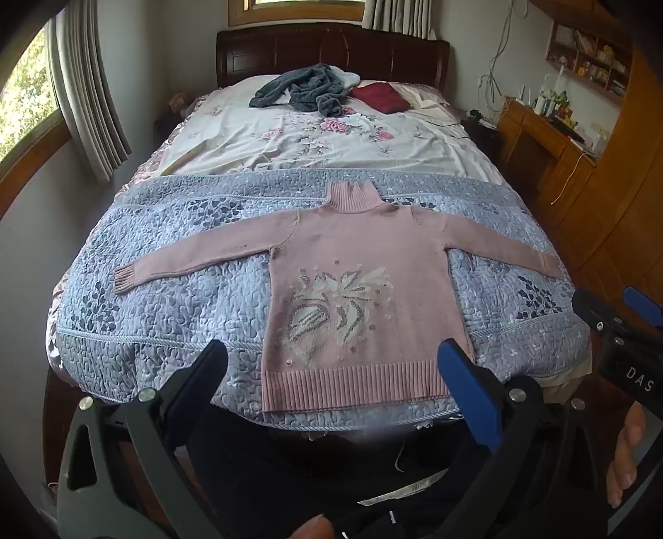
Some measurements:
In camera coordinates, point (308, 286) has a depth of 0.562m.
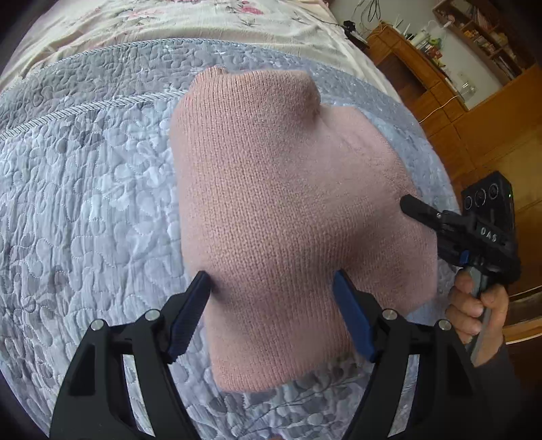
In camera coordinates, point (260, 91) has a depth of 0.142m.
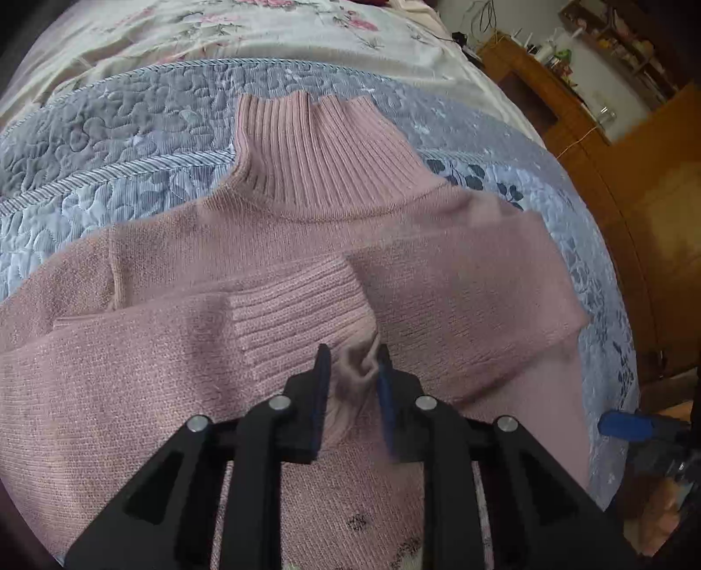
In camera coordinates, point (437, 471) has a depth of 0.052m.
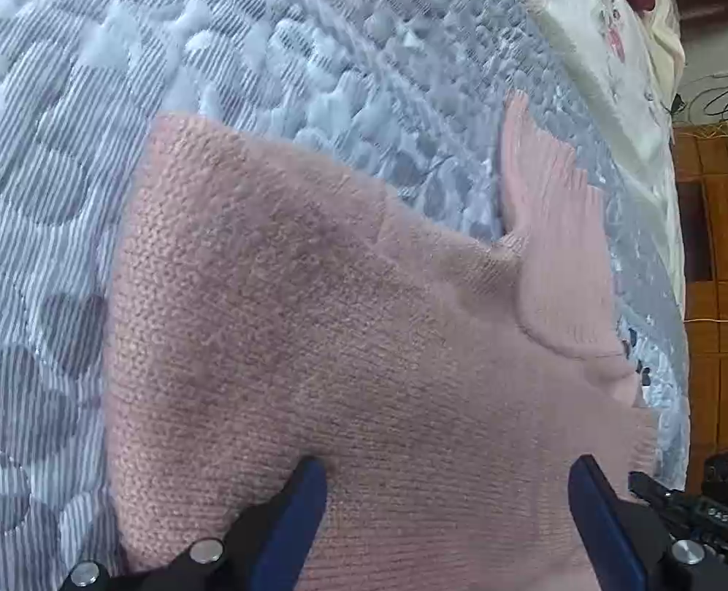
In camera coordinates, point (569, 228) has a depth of 0.304m.
